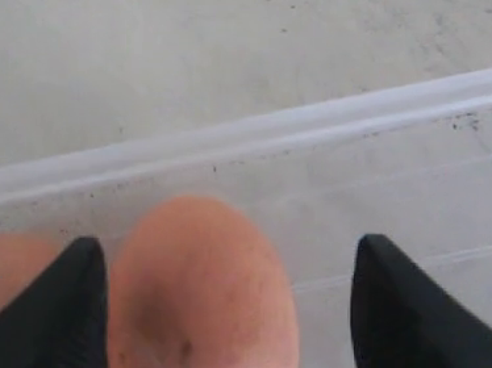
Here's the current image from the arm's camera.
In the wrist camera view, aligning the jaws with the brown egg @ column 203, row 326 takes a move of 0.2 inches left and 0.5 inches down.
